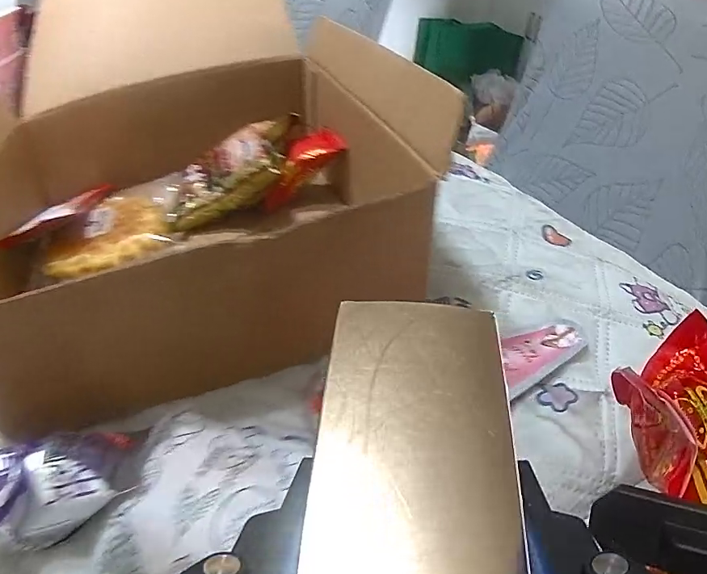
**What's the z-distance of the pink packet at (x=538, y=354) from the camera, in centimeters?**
24.4 centimeters

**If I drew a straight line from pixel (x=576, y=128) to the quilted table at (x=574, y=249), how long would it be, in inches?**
14.5 inches

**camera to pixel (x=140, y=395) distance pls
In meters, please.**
0.211 meters

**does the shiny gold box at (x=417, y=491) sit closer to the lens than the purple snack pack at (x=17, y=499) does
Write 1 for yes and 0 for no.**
1

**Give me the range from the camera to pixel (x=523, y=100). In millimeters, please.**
652 millimeters

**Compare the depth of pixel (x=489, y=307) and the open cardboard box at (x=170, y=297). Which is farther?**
Pixel (x=489, y=307)

